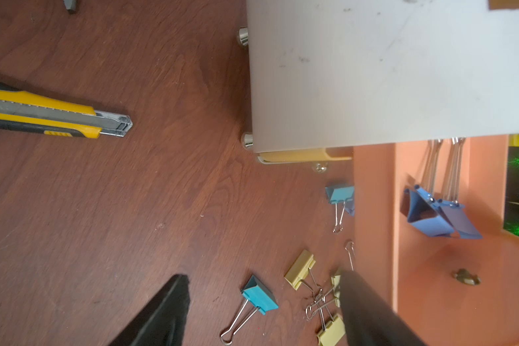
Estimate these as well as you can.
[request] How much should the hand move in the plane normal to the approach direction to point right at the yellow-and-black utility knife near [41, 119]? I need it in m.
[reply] Shift 0.191 m to the left and 0.027 m up.
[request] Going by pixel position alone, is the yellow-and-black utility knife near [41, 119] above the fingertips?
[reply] Yes.
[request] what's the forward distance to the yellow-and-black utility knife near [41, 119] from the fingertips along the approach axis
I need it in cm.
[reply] Estimated 11.8 cm.
